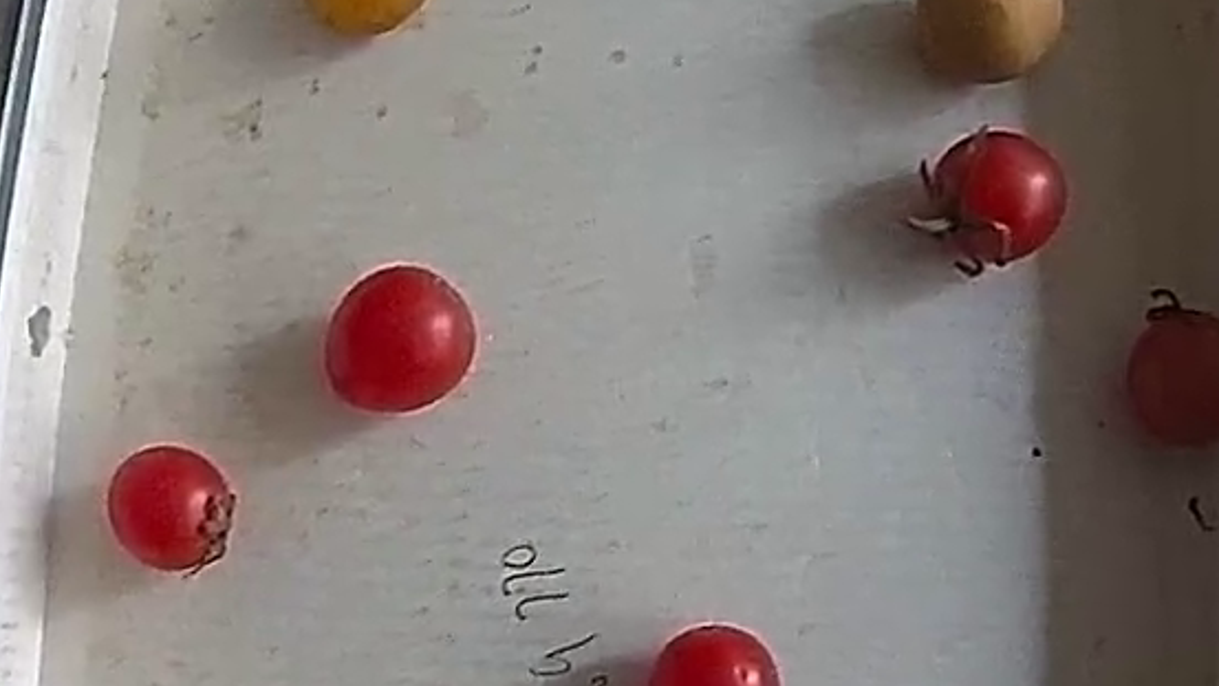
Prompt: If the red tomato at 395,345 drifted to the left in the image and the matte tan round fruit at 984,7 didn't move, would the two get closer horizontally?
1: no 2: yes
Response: 1

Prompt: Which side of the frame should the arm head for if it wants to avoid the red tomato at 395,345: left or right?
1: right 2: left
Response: 1

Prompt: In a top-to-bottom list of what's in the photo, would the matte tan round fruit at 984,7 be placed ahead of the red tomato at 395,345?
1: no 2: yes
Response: 2

